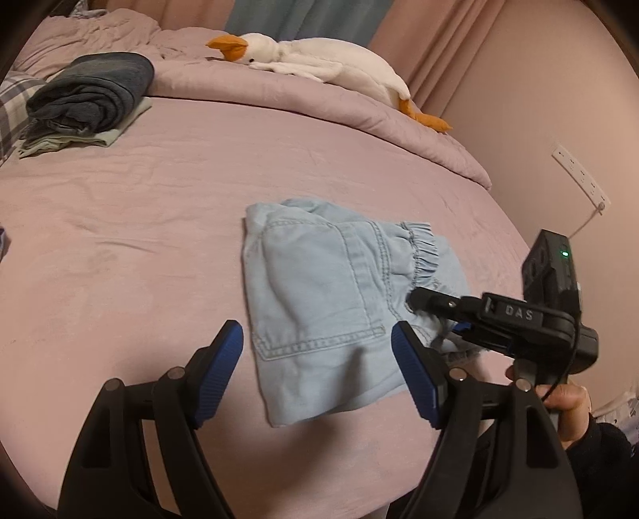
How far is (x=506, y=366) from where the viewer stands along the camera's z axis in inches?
9.53

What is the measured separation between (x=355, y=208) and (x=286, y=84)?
1.195 feet

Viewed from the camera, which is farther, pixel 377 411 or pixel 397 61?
pixel 397 61

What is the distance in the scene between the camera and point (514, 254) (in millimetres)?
515

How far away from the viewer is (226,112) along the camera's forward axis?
1.272 ft

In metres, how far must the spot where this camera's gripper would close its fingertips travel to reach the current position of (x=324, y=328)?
0.02

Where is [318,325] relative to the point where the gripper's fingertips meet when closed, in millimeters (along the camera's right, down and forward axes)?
(-1, 7, 20)

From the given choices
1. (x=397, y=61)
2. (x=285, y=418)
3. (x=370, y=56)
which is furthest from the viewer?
(x=397, y=61)

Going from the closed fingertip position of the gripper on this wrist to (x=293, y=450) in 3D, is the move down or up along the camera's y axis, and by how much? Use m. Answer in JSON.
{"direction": "down", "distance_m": 0.089}

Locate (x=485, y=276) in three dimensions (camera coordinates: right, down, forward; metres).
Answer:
(0.290, 0.030, 0.361)

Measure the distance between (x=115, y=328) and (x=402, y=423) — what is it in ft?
0.75

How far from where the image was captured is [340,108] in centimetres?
50.7

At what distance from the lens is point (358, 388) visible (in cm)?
13.6

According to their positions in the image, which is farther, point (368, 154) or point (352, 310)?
point (368, 154)

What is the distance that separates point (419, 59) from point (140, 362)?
66.86 inches

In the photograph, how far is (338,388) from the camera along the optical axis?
0.14 m

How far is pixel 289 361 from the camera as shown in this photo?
14.2cm

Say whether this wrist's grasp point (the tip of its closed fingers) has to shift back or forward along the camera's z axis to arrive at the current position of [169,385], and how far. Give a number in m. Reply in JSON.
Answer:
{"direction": "back", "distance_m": 0.068}

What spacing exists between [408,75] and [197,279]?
5.216 feet

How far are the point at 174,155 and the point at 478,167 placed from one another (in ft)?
3.19

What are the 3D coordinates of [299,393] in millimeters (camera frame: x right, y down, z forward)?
(-13, 80, 130)

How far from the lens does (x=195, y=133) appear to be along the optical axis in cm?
30.9

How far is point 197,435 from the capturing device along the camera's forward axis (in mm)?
106

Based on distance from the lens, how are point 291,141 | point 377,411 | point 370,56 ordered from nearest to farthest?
point 377,411 < point 291,141 < point 370,56

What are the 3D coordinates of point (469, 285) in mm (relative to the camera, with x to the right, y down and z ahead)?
(223, 39, 319)

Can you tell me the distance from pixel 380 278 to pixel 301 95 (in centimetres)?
47.9

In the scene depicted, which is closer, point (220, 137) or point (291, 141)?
point (220, 137)
